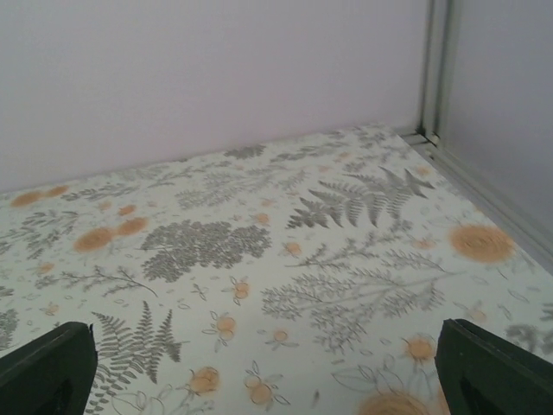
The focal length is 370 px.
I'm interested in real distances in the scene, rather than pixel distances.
Input: Please give distance of the spot at 484,316 from the spot at 159,394. Roughly is fine.
Output: 9 inches.
Input: What's the 3D distance the spot at 187,257 to the spot at 130,226? Roughly is fine.
Output: 4 inches.
Input: Please report the distance between the lens and the spot at 308,137. Roughly is fine.
Output: 20 inches.
